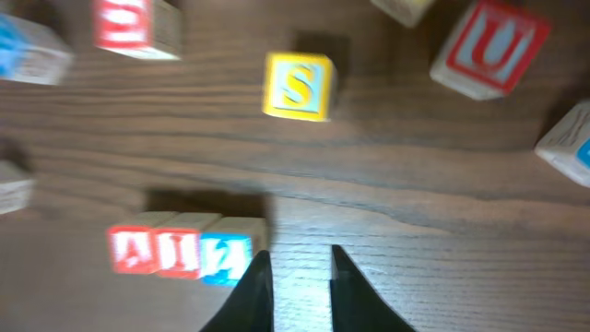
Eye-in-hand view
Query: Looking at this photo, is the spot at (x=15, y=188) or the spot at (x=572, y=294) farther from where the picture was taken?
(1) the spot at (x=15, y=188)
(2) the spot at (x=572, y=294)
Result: 1
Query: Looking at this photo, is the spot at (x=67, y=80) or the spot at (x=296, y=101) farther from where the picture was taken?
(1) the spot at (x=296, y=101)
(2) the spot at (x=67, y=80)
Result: 2
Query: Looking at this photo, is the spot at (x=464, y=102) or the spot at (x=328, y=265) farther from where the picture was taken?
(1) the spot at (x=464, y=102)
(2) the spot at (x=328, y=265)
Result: 2
